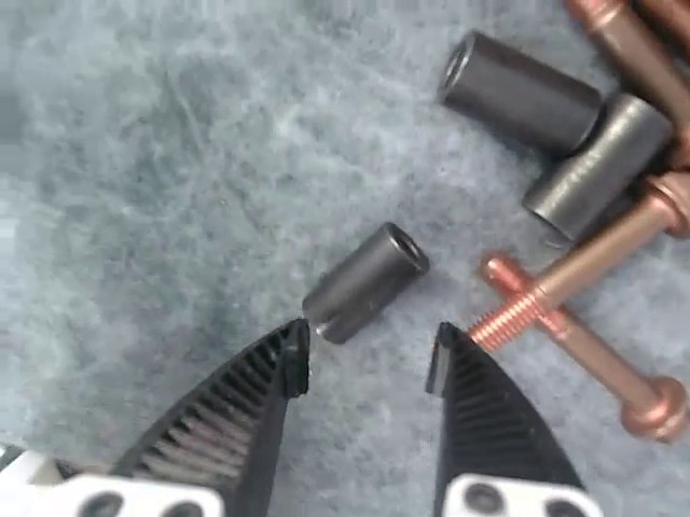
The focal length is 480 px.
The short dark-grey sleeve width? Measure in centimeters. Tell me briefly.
I'd say 1.7 centimeters.
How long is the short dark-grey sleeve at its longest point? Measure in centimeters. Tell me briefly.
Best guess, 3.7 centimeters.
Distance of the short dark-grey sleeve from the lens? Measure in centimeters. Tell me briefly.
It's roughly 13.4 centimeters from the lens.
